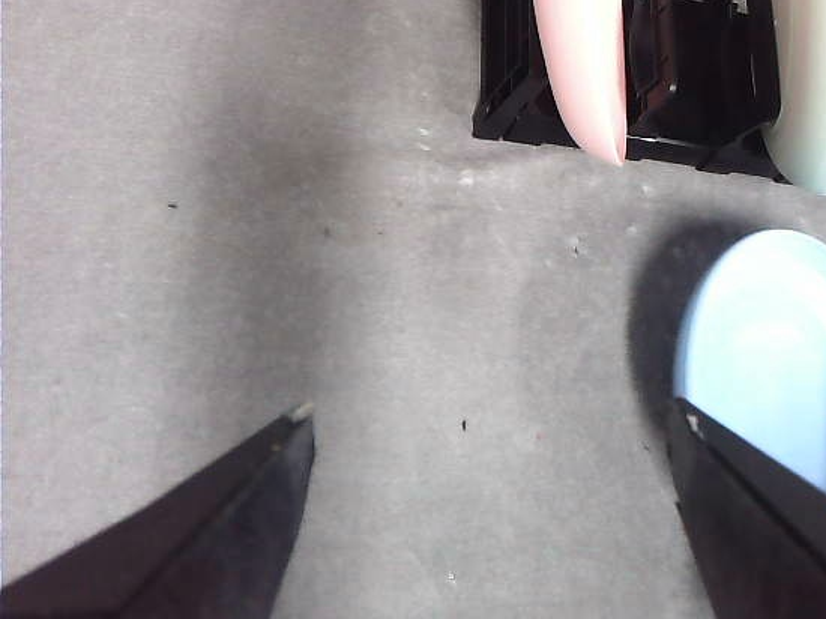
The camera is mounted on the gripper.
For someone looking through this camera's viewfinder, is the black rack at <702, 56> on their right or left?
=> Right
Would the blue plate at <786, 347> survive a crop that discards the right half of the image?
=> No
